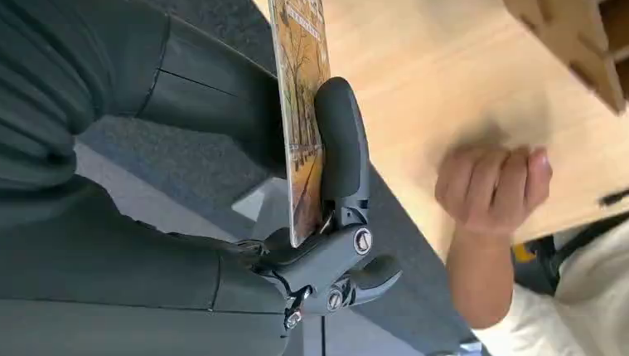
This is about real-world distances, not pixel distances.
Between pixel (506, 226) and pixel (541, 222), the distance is 19.8 centimeters.
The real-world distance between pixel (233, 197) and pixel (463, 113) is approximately 134.8 centimeters.
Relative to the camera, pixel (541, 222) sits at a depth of 47.3 centimeters.
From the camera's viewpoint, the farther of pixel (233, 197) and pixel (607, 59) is pixel (233, 197).
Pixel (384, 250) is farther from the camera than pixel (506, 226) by 164.1 centimeters.
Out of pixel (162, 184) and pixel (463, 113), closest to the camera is pixel (463, 113).
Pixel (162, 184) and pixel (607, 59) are 154.4 centimeters apart.
